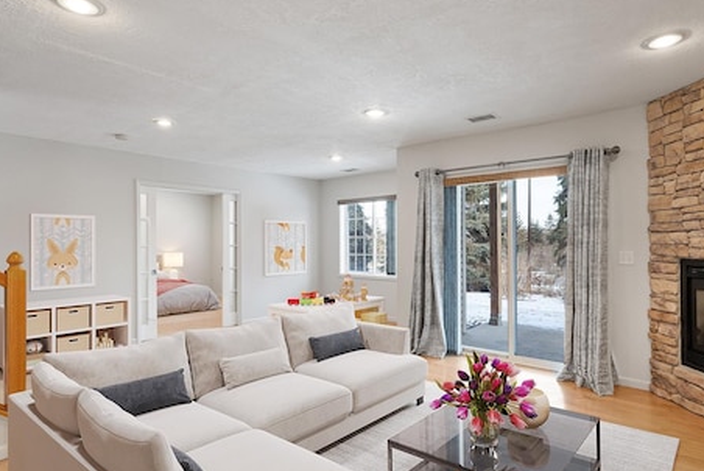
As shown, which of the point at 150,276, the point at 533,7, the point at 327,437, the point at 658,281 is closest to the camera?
the point at 533,7

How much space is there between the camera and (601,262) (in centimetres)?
404

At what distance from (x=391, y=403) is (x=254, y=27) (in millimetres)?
2676

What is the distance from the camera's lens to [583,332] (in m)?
4.09

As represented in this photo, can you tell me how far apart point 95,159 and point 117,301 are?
175cm

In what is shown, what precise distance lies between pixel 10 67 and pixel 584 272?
482 centimetres

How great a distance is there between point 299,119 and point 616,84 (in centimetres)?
276

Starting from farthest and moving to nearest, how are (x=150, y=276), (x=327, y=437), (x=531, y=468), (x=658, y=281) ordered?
(x=150, y=276), (x=658, y=281), (x=327, y=437), (x=531, y=468)

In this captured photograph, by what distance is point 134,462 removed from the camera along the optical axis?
1.34 meters

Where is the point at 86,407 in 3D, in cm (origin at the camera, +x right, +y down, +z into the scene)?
(-90, 60, 159)

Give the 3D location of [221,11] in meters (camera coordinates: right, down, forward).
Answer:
(-0.67, -1.17, 2.56)

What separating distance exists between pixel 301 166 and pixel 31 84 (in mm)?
3634

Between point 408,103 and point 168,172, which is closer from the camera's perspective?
point 408,103

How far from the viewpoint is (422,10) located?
2.47 m

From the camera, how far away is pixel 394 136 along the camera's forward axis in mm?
5167

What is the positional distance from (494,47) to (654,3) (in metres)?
0.87

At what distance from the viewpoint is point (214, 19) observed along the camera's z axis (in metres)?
2.66

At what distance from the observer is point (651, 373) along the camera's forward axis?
3.80m

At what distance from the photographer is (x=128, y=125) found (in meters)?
4.87

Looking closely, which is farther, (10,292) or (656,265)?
(656,265)

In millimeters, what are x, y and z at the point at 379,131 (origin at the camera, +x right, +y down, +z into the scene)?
(316, -1093, 4951)

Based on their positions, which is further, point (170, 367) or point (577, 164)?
point (577, 164)

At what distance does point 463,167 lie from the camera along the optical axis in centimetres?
518
